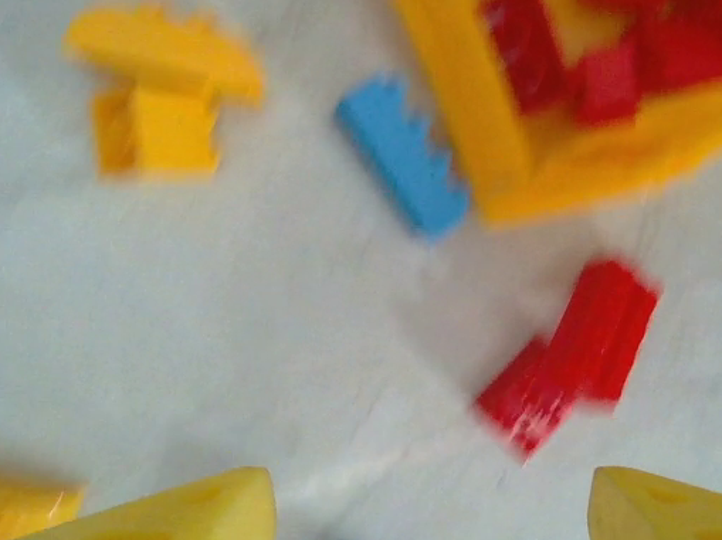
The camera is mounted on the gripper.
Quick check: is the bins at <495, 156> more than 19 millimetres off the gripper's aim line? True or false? true
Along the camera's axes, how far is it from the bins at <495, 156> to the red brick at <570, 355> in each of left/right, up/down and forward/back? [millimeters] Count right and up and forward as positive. [36, -78, 28]
